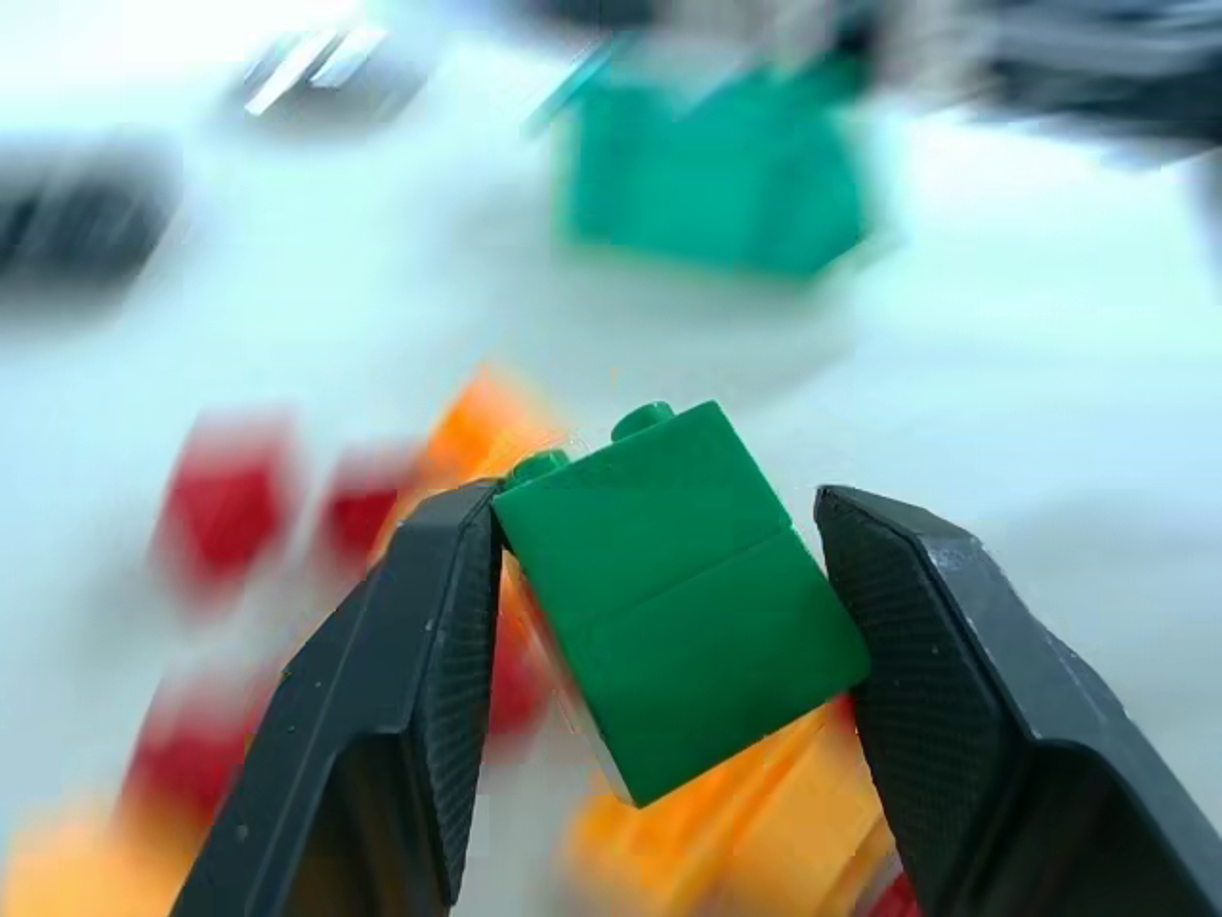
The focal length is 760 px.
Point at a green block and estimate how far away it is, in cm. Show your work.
Location: (701, 629)
Opposite edges: (609, 447), (755, 739)
Span in the image = √((755 − 609)² + (739 − 447)²) = 326 px
Actual span ≈ 3.9 cm
Depth = focal length × actual span ÷ span in the image = 760 × 3.9 ÷ 326 = 9.1 cm
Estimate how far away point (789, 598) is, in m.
0.09
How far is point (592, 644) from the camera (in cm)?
8.8
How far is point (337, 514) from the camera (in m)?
0.22
